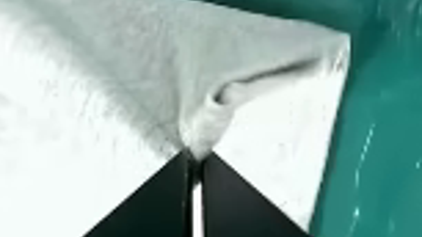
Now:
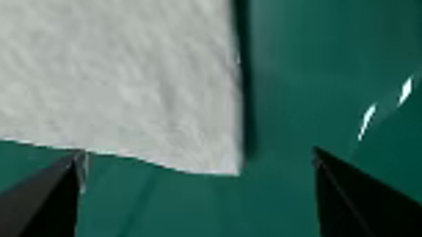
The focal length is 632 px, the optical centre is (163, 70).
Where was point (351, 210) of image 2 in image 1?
on the gripper
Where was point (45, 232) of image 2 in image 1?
on the gripper
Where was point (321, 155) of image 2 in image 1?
on the gripper
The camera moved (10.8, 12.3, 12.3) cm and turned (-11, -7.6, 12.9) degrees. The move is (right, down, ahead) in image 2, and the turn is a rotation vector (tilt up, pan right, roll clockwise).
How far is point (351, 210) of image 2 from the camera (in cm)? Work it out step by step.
Same point in image 1: it moves with the camera, so can't triangulate
Depth by eye ≈ 13.2 cm
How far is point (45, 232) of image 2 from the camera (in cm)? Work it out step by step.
Same point in image 1: it moves with the camera, so can't triangulate
Depth by eye ≈ 13.8 cm
